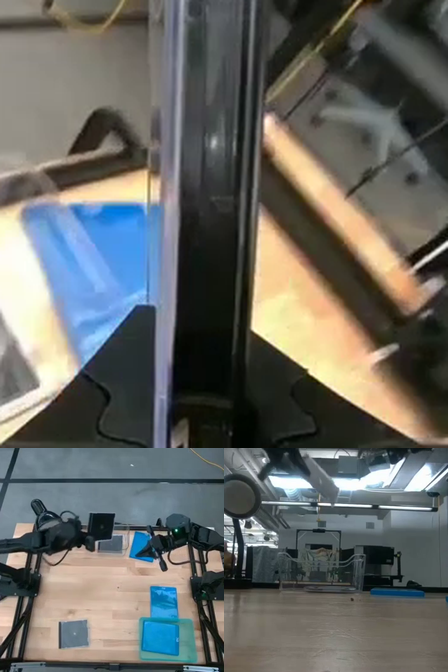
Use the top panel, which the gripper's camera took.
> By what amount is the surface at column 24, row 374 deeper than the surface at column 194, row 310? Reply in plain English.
The surface at column 24, row 374 is farther by 34.3 cm.
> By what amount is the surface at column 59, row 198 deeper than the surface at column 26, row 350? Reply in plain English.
The surface at column 59, row 198 is farther by 11.1 cm.
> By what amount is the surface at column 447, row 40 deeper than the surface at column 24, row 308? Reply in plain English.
The surface at column 447, row 40 is farther by 58.1 cm.
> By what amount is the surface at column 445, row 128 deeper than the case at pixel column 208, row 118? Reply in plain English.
The surface at column 445, row 128 is farther by 86.9 cm.
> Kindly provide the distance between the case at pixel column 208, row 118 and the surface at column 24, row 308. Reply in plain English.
I get 41.9 cm.
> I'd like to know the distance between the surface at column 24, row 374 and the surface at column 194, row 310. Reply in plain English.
38.8 cm or so.
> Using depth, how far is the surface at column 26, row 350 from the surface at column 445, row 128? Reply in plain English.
roughly 74.1 cm
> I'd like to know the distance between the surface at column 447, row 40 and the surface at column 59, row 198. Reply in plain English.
Straight line: 76.5 cm.
